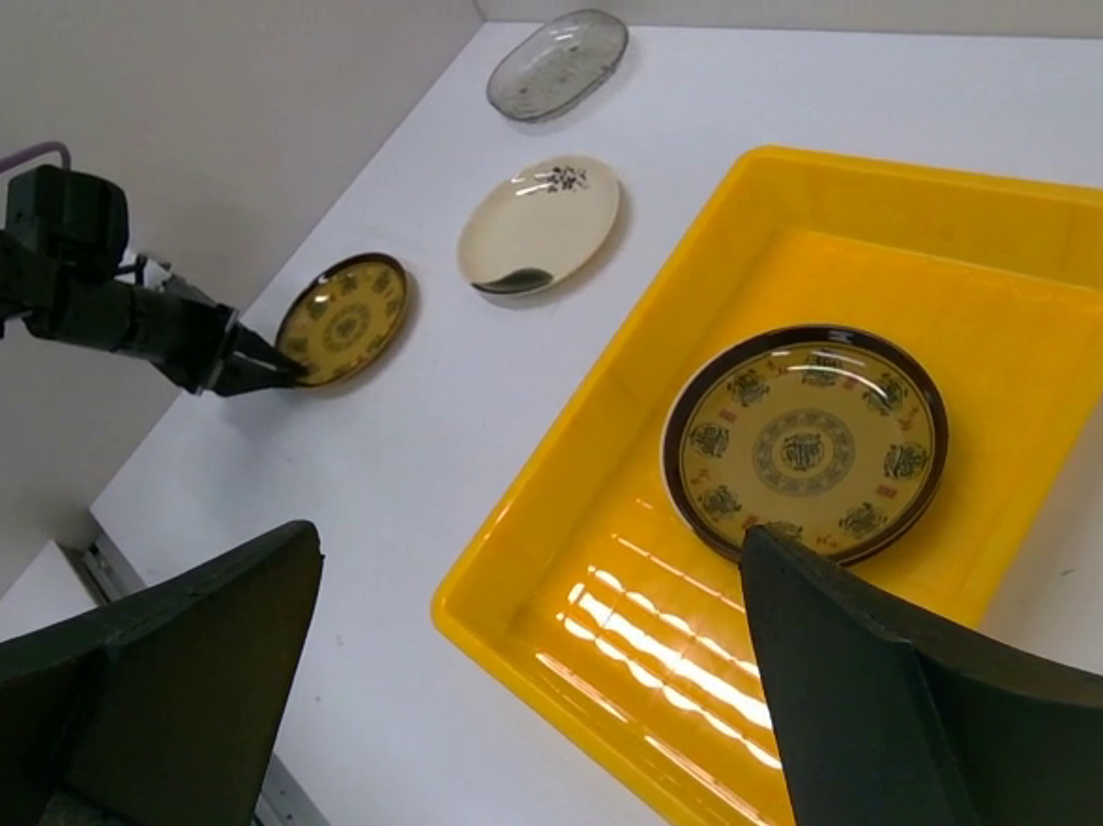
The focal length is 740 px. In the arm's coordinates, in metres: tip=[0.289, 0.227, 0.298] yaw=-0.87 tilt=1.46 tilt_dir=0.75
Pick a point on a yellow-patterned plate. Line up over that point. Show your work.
Yellow-patterned plate: pixel (808, 431)
Spot straight below the gripper: (793, 765)
Error right in the image ≈ 0.042 m
Error up in the image ≈ 0.171 m
Image right, in the arm's axes = (cos(yaw), sin(yaw)) = (cos(-0.87), sin(-0.87)) = (0.645, -0.764)
Image up, in the arm's axes = (-sin(yaw), cos(yaw)) = (0.764, 0.645)
Move = error right × image right + error up × image up = 0.042 × (0.645, -0.764) + 0.171 × (0.764, 0.645) = (0.158, 0.078) m
New position = tip + move = (0.289, 0.227) + (0.158, 0.078) = (0.447, 0.305) m
Length of the move = √(0.158² + 0.078²) = 0.176 m
Lined up to begin with (within 0.02 m)? 0.176 ≥ 0.02, so no
